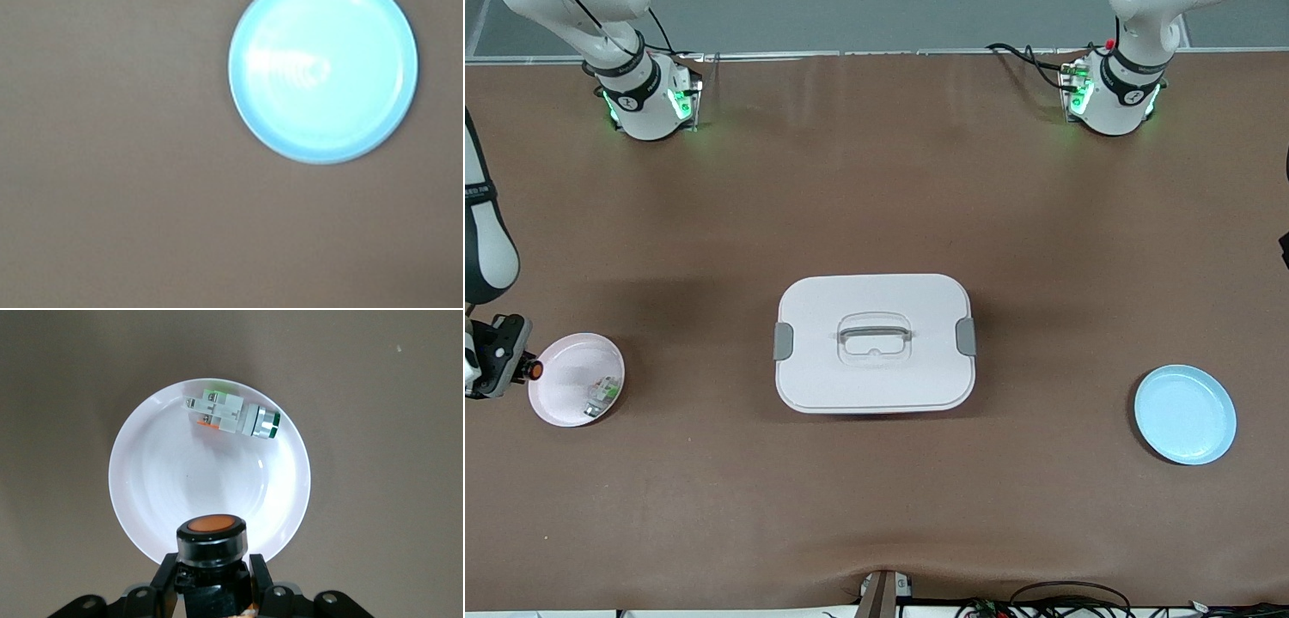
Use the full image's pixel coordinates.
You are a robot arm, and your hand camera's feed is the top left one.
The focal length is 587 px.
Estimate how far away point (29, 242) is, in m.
0.68
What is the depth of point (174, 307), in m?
0.66
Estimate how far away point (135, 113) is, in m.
0.63
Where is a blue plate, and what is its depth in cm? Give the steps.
Pixel: (321, 64)
Endpoints: (228, 66), (418, 66)
Apparent size = 418 - 228 = 190 px
Actual size ≈ 18.8 cm
Depth = focal length × actual size / apparent size = 587 × 18.8 / 190 = 58.1 cm
